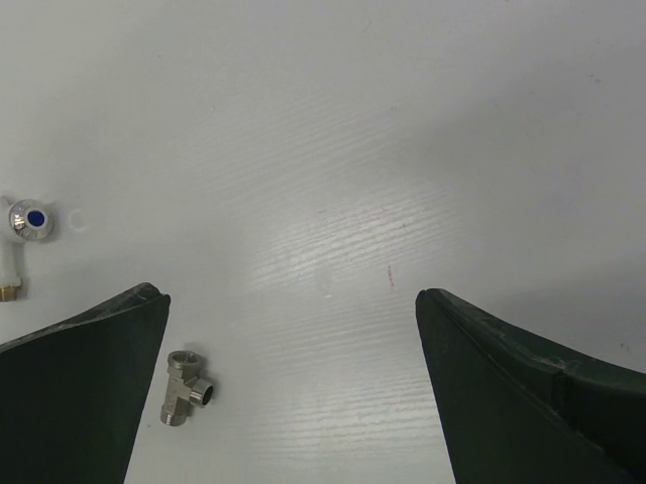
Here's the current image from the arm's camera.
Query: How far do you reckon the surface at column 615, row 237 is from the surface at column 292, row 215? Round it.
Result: 8 in
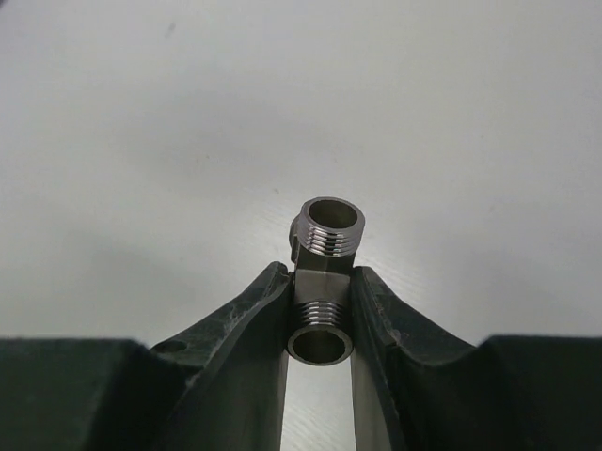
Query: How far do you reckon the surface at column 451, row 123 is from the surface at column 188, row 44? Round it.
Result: 13 in
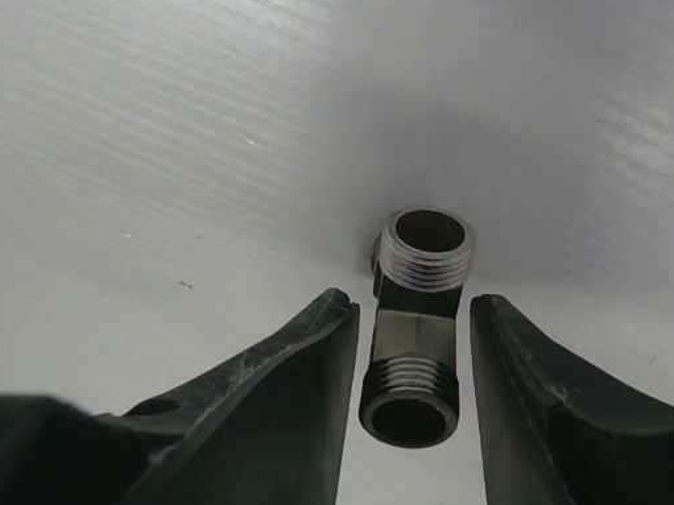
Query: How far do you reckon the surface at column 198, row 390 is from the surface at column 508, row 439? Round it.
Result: 2 in
